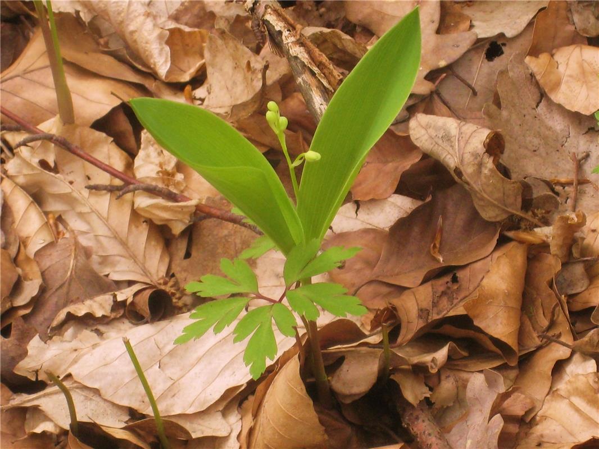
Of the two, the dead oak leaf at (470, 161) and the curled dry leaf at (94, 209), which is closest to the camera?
dead oak leaf

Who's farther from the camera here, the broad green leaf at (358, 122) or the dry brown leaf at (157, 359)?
dry brown leaf

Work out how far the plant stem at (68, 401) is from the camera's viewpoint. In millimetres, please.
320

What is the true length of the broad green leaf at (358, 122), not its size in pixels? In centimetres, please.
8.8

